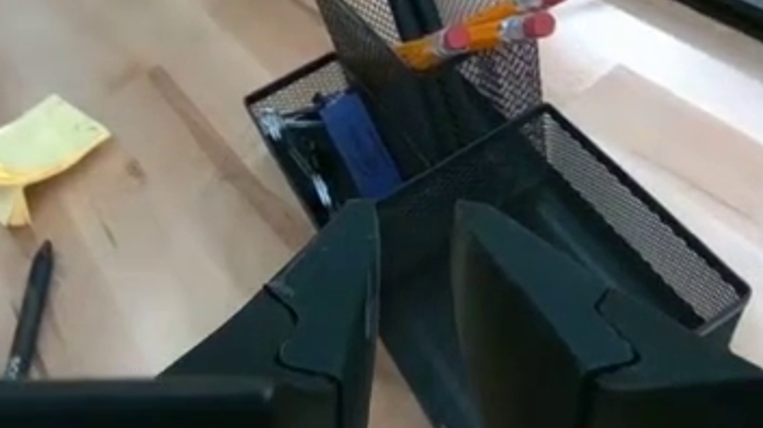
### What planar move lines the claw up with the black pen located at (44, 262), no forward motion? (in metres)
0.168 to the left and 0.136 down

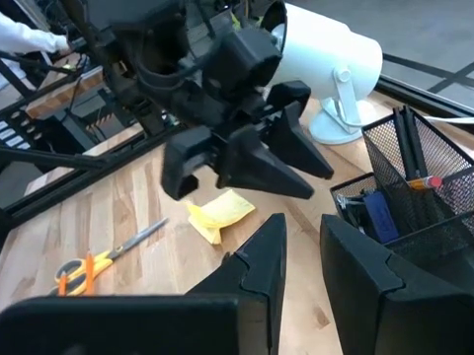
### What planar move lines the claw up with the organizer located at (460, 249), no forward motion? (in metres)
0.155 to the right and 0.111 down

